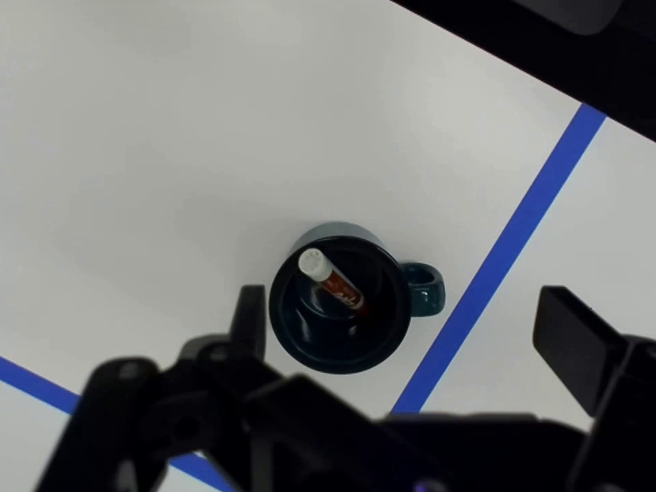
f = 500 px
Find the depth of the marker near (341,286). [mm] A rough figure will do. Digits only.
364
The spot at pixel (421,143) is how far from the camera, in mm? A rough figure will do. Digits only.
431
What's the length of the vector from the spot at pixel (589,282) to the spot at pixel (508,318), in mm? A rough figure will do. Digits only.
76
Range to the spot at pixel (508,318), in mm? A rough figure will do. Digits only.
462
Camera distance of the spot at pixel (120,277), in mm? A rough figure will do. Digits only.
459
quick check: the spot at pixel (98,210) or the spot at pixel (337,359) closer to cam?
spot at pixel (337,359)
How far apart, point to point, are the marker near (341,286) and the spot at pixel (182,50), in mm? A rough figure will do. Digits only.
238
